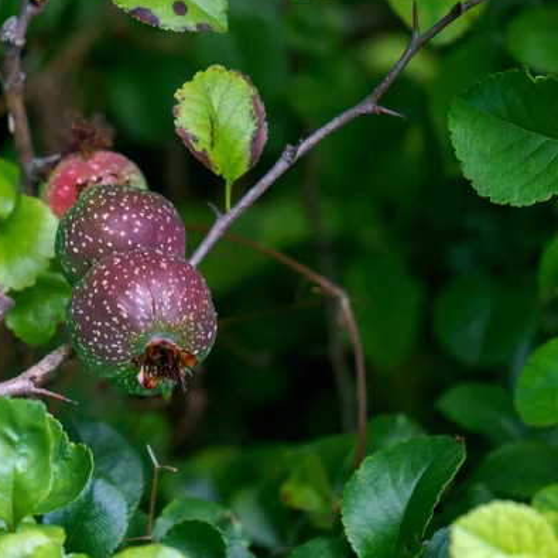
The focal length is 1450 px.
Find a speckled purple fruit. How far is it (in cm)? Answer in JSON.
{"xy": [141, 321], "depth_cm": 36.9}
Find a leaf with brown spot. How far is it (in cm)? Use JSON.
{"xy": [222, 122], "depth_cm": 40.5}
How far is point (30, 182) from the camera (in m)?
0.48
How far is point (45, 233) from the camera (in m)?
0.44
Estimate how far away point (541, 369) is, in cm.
43.1
